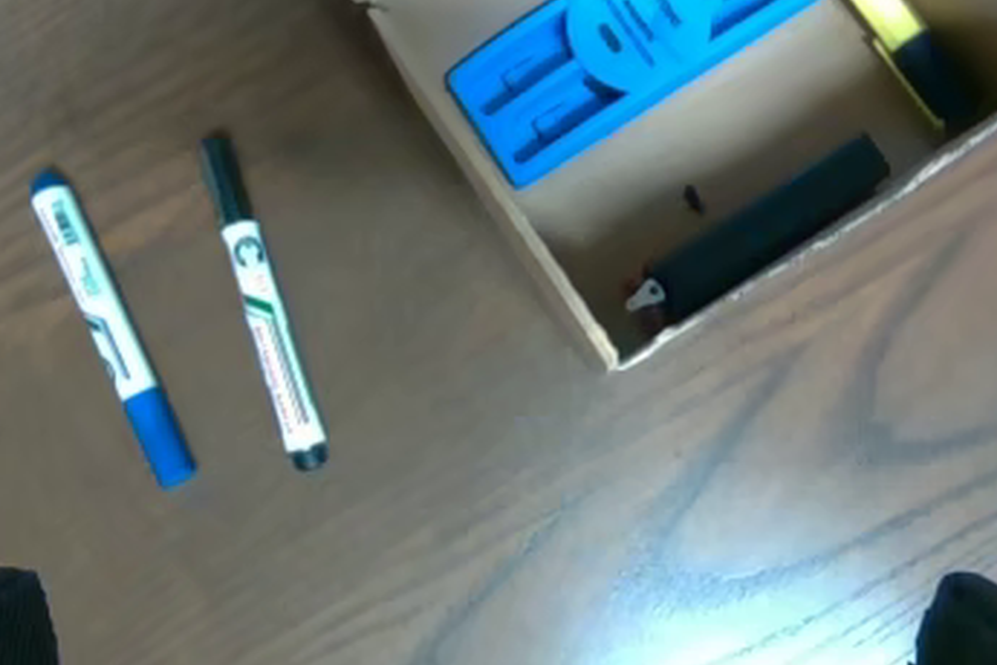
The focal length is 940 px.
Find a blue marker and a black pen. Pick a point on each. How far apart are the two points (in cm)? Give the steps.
Blue marker: at (53, 200), depth ≈ 38.0 cm
Black pen: at (299, 417), depth ≈ 36.1 cm
Offset in the image plane ≈ 13.4 cm
Depth offset = 38.0 - 36.1 = 1.9 cm
Total distance = √(offset in the image plane² + depth offset²) = √(13.4² + 1.9²) = 13.5 cm
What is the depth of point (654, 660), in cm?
35.3
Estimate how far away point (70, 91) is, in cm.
40.2
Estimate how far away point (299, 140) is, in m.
0.390
